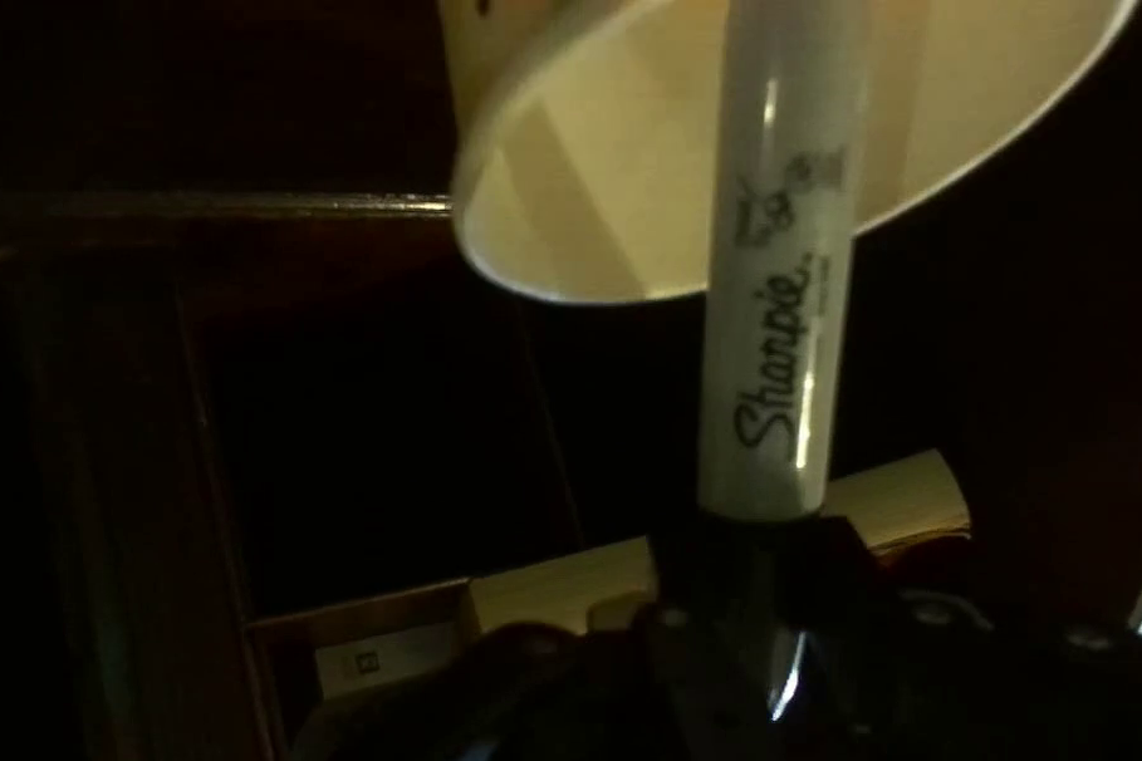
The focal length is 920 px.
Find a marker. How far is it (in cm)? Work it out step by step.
Location: (780, 289)
Edges: (711, 254), (852, 264)
Apparent size = √((852 - 711)² + (264 - 254)²) = 141 px
Physical size ≈ 2.1 cm
Depth = focal length · physical size / apparent size = 920 · 2.1 / 141 = 13.7 cm
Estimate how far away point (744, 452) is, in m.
0.151
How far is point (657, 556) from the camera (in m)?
0.156
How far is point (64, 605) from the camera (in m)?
0.277
